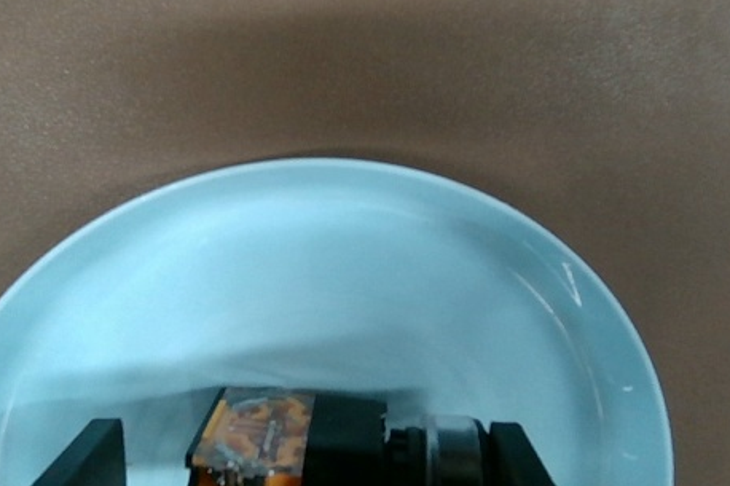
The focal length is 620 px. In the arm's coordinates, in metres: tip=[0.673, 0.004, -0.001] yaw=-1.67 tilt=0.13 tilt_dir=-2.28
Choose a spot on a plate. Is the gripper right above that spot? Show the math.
Plate: pixel (394, 282)
Spot straight below the gripper: (305, 455)
Error right in the image: about 0.023 m
Error up in the image: about 0.048 m
Image right, in the arm's axes = (cos(yaw), sin(yaw)) = (cos(-1.67), sin(-1.67)) = (-0.099, -0.995)
Image up, in the arm's axes = (-sin(yaw), cos(yaw)) = (0.995, -0.099)
Move = error right * image right + error up * image up = 0.023 * (-0.099, -0.995) + 0.048 * (0.995, -0.099) = (0.045, -0.028) m
Target = tip + move = (0.673, 0.004) + (0.045, -0.028) = (0.718, -0.024) m
Length of the move = sqrt(0.045^2 + (-0.028)^2) = 0.053 m
Lined up (within 0.02 m)? 0.053 >= 0.02, so no
